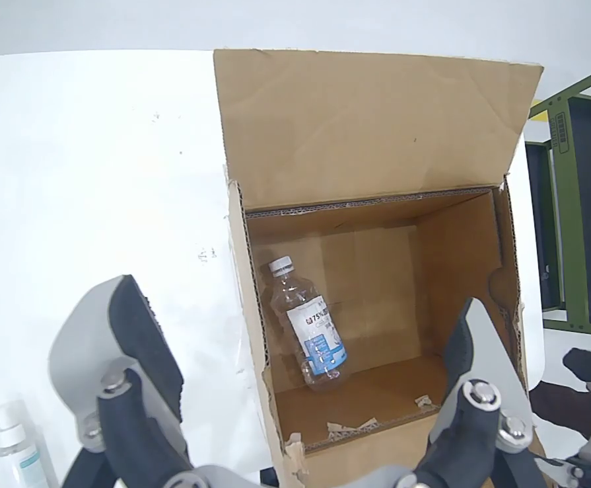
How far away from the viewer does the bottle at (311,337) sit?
15 inches
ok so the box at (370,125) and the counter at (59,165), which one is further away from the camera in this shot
The counter
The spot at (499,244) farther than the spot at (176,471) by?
11 inches
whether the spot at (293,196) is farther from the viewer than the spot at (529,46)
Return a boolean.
False
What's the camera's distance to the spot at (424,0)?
55 inches
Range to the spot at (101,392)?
3 inches
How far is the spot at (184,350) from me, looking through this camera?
16 inches
